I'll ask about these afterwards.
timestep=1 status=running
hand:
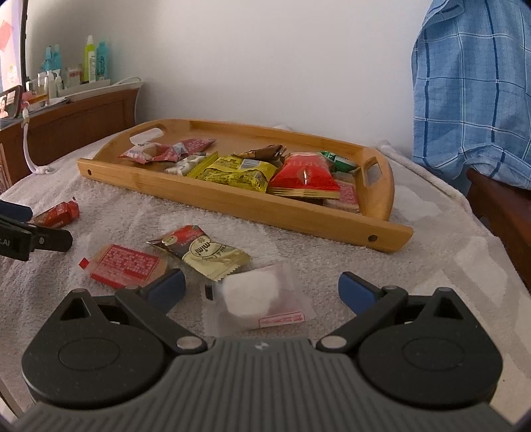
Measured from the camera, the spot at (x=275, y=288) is 14cm away.
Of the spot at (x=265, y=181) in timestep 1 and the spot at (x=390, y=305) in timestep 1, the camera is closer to the spot at (x=390, y=305) in timestep 1.
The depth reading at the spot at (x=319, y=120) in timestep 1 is 62cm.
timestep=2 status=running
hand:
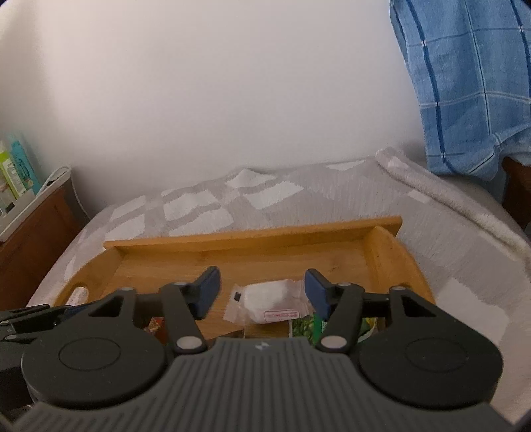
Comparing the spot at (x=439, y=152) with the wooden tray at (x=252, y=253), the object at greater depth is the spot at (x=439, y=152).
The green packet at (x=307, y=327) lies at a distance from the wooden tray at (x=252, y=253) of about 11cm.
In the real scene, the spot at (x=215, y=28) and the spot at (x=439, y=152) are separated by 45cm, point to point.
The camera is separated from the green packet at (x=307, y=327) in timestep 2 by 15cm.
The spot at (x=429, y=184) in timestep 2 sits 29cm from the camera.
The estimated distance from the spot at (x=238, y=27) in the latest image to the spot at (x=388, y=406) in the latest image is 47cm.
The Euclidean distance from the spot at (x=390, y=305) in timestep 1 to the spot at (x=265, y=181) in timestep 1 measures 17cm.
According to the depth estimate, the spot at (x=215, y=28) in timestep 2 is 34cm from the camera.
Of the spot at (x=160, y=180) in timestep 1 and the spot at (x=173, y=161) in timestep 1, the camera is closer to the spot at (x=160, y=180) in timestep 1.
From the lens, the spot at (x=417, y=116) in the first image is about 48cm away.
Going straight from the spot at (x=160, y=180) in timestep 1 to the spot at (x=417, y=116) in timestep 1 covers 57cm.
